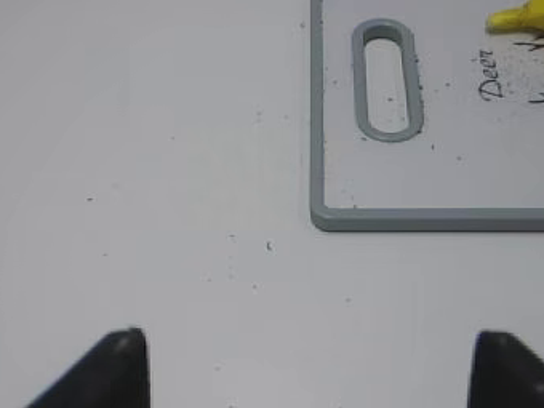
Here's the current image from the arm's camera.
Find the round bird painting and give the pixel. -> No round bird painting in view.
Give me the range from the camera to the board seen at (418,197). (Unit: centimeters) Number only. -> 42.3
